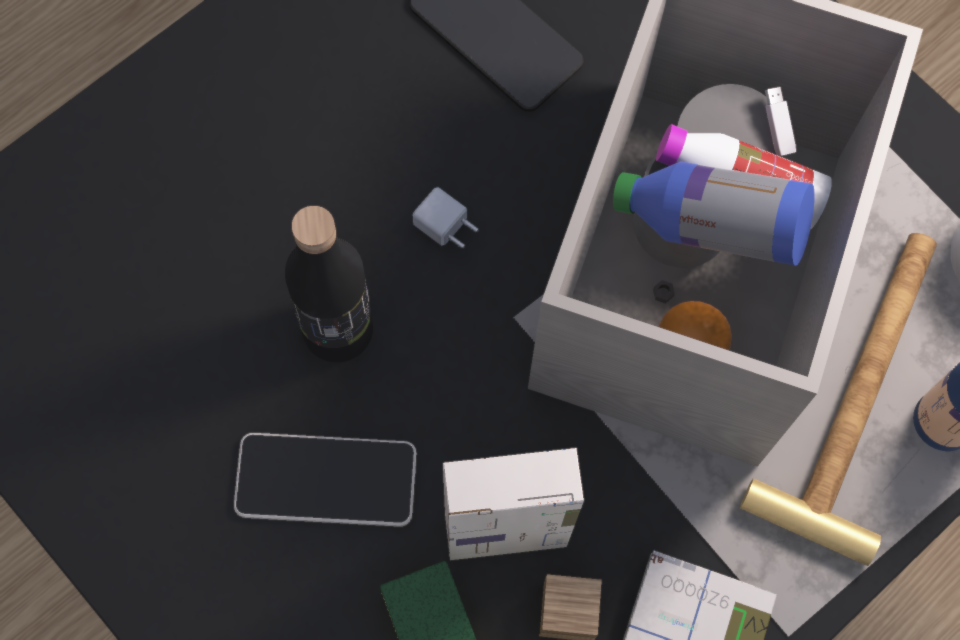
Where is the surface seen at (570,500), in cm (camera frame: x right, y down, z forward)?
(6.3, 12.6, 106.0)

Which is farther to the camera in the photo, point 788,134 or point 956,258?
point 956,258

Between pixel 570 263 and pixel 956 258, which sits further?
pixel 956 258

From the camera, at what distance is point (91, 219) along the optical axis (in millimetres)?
1317

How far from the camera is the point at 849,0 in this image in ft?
7.77

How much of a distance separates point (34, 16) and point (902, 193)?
1503 millimetres

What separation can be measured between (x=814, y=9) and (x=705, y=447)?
14.24 inches

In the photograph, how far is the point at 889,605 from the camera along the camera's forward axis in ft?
6.79

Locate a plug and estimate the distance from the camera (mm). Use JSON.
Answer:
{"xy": [441, 217], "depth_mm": 1294}

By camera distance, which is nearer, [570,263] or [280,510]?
[570,263]

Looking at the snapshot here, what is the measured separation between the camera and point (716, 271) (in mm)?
1304

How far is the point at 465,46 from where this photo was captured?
1.37 m

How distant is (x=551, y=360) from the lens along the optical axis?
1179mm

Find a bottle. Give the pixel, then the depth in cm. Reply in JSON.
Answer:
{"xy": [722, 209], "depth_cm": 110.5}

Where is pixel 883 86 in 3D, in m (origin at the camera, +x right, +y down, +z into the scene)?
(0.313, -0.181, 1.181)

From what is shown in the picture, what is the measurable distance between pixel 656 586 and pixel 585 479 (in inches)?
4.27

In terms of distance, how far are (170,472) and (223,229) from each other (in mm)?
217

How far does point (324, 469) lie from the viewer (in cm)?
124.1

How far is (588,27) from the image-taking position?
1384 millimetres
